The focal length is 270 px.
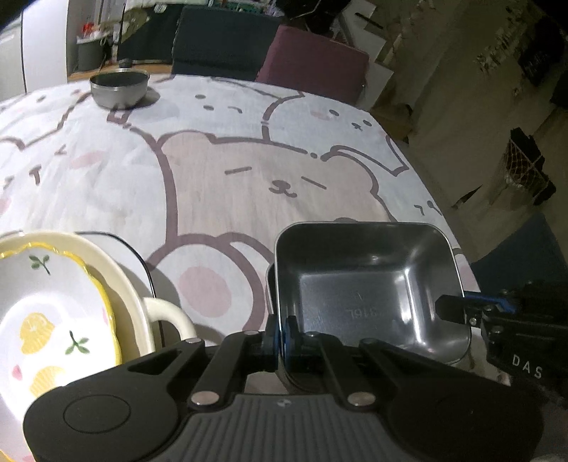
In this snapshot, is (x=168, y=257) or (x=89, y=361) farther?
(x=168, y=257)

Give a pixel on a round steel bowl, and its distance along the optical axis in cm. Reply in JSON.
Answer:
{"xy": [119, 89], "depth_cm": 26.9}

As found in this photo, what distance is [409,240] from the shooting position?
0.189 m

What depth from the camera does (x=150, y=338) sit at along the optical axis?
0.129 m

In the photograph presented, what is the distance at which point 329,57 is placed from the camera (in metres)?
1.410

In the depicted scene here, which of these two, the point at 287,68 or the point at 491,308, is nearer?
the point at 491,308

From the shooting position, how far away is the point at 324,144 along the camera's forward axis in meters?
0.398

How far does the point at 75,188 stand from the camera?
0.218 m

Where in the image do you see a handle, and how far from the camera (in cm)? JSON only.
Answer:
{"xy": [167, 316], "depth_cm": 13.4}

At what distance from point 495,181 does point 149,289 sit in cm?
244.2

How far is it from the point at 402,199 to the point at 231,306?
32.0 cm

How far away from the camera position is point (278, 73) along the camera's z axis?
4.673 ft

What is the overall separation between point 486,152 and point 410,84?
45.74 inches

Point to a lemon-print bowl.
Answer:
(53, 320)

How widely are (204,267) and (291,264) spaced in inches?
3.25

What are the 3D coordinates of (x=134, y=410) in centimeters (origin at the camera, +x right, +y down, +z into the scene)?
(-3.6, 3.6, 4.9)

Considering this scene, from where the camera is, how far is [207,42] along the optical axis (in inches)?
28.88

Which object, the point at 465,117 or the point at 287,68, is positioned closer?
the point at 287,68

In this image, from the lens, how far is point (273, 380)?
19.5 cm

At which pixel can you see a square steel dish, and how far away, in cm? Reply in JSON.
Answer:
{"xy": [366, 284], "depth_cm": 20.0}

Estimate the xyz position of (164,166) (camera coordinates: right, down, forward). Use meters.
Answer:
(-0.137, -0.108, 0.271)
